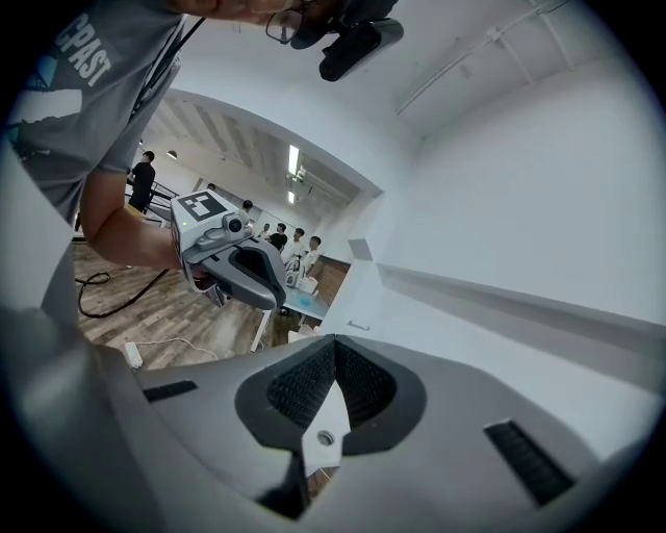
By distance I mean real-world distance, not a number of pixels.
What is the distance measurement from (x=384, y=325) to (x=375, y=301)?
0.246m

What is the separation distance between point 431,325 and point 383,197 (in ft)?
3.519

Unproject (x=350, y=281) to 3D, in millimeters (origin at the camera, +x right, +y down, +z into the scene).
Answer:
(143, 186, 1481)

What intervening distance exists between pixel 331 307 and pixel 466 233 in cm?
131.1

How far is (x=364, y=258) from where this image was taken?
1405 mm

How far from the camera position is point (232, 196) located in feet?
15.780

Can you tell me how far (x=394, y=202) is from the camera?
4.247 feet

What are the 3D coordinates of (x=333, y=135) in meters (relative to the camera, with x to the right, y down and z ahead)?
(-0.014, -1.081, 1.136)

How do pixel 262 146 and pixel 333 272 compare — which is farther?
pixel 262 146

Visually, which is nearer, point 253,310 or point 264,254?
point 264,254

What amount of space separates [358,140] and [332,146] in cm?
27.8

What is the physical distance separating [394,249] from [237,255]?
110.9 cm

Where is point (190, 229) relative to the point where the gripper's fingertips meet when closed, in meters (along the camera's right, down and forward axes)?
(-0.174, -0.094, 0.048)

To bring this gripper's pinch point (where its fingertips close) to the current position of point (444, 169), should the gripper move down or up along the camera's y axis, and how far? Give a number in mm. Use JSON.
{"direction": "up", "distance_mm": 756}

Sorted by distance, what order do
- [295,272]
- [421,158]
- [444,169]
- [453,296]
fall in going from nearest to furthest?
[453,296]
[444,169]
[421,158]
[295,272]

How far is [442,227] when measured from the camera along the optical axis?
31.10 inches

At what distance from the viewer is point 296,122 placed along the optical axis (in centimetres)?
102.7

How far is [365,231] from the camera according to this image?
4.226 feet

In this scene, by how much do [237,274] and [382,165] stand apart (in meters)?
1.560

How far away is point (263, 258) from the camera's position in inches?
7.62

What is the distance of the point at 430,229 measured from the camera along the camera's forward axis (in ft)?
2.876

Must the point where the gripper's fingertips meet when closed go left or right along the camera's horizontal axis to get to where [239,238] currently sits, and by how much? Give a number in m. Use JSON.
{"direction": "left", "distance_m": 0.130}

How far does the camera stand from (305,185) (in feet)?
11.804

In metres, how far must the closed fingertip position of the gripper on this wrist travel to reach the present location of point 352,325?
0.949

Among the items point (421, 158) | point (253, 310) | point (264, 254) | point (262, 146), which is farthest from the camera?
point (262, 146)

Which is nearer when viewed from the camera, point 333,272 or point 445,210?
point 445,210

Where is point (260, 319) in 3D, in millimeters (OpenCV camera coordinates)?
(-1180, 905, 2281)
